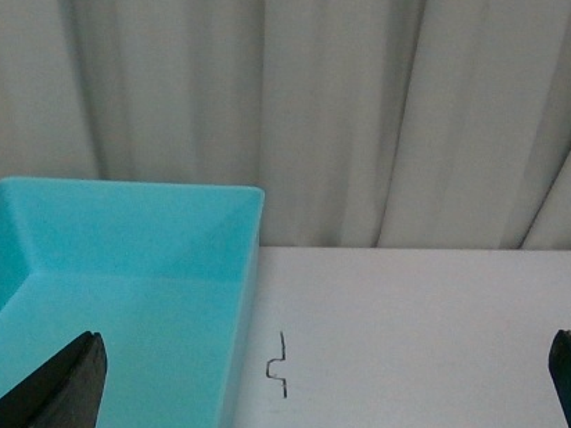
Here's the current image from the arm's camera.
> From fingertips to the turquoise bin near (146,266), what's the distance, in centimeters? No need to be exact.
45
